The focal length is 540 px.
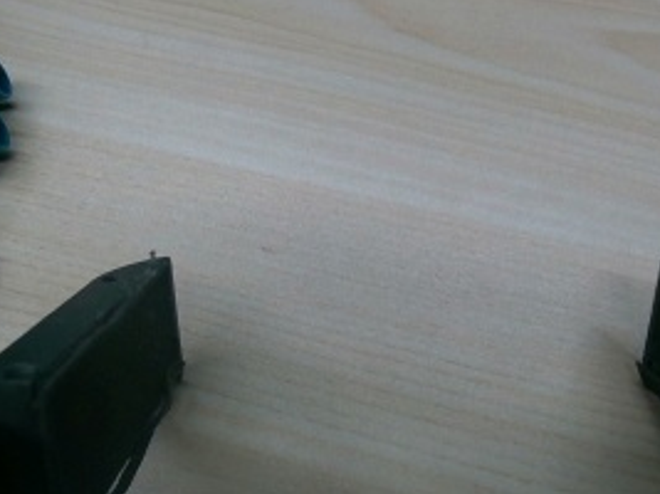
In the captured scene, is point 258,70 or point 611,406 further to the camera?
point 258,70

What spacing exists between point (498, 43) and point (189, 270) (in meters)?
0.097

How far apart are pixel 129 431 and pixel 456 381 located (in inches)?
2.21

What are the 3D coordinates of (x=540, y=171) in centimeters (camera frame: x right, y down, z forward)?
(4.8, -1.7, 11.9)

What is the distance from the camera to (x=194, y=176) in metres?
0.124

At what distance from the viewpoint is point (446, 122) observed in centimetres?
12.7

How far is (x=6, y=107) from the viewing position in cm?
13.8

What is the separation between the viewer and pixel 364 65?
137 mm

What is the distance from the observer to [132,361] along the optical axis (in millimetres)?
71

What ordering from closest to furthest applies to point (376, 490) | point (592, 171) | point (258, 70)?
point (376, 490), point (592, 171), point (258, 70)

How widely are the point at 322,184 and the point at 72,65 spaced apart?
0.250 feet

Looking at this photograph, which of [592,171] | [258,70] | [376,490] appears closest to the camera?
[376,490]

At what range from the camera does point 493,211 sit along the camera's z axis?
0.115 m

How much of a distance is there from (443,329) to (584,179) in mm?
49

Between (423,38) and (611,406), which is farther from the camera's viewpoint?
(423,38)

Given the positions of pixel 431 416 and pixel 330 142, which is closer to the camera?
pixel 431 416

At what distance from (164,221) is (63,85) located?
52 mm

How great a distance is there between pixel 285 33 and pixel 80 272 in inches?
3.15

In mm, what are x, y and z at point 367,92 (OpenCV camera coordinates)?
(9, -38, 133)

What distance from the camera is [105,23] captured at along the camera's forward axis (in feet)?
0.492

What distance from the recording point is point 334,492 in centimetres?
9.1

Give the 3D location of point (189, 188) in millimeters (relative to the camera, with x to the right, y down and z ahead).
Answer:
(-31, -13, 122)

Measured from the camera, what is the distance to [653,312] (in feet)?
0.269
